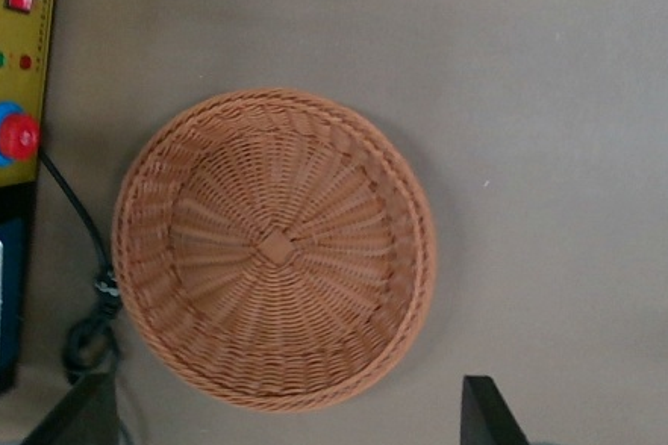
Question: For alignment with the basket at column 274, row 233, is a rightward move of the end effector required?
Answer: No.

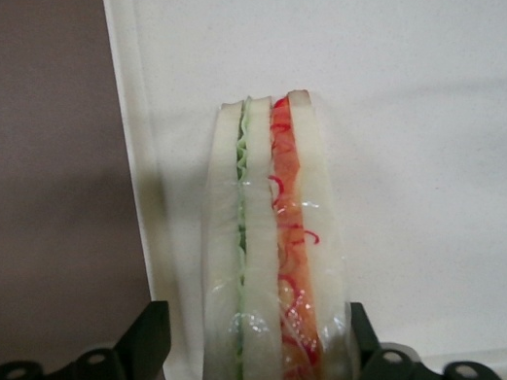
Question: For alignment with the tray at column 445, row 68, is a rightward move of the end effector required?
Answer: Yes.

